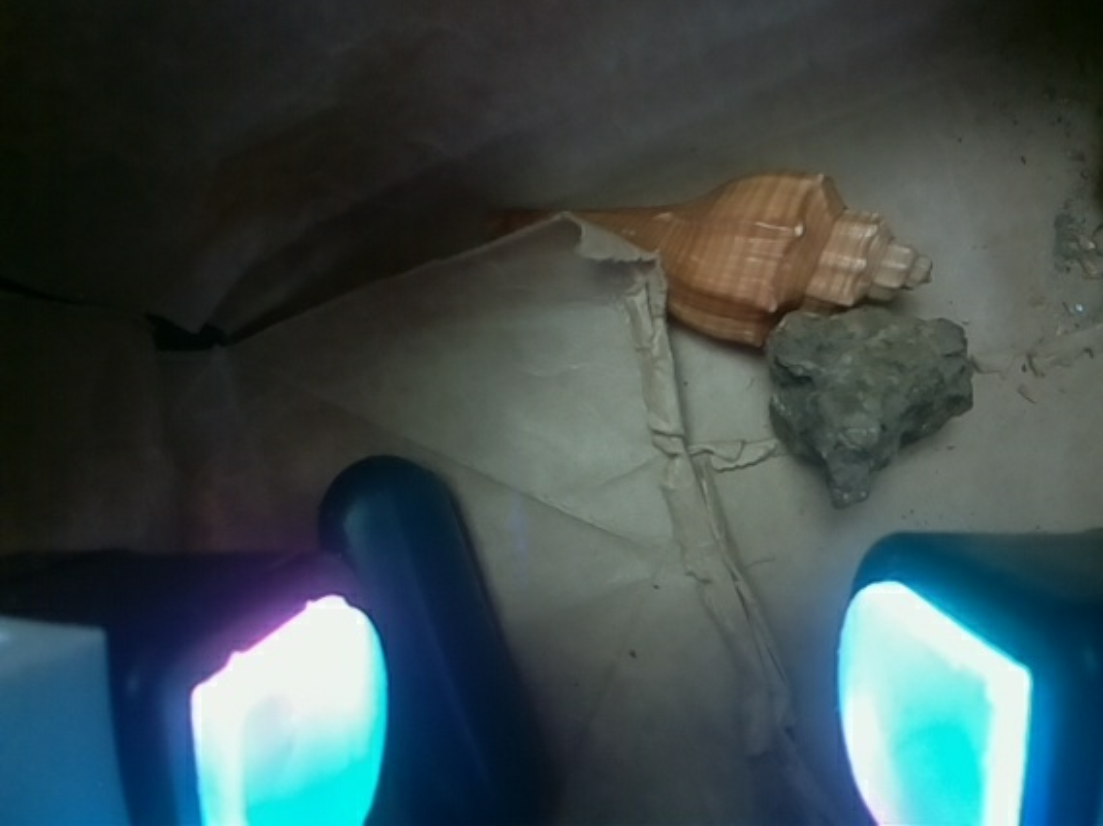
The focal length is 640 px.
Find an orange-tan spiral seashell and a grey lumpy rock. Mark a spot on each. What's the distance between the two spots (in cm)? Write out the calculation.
Orange-tan spiral seashell: pixel (776, 254), depth: about 11.0 cm
Grey lumpy rock: pixel (869, 392), depth: about 10.3 cm
Gap in the image plane: about 2.7 cm
Depth gap = 11.0 - 10.3 = 0.7 cm
Distance = sqrt(gap in the image plane^2 + depth gap^2) = sqrt(2.7^2 + 0.7^2) = 2.8 cm
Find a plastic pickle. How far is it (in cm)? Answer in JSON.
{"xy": [429, 602], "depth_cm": 11.7}
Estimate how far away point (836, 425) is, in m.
0.102
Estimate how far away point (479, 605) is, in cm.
12.3
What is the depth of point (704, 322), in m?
0.122
